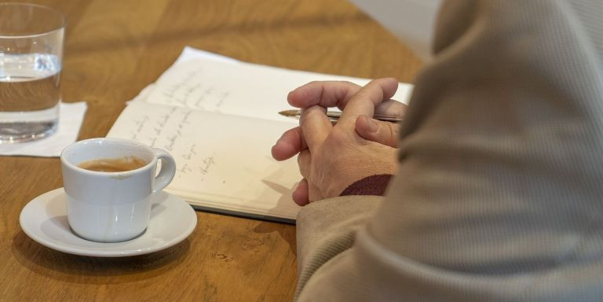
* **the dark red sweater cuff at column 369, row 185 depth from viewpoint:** 35 inches
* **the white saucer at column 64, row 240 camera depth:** 35 inches
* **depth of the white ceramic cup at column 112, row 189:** 34 inches
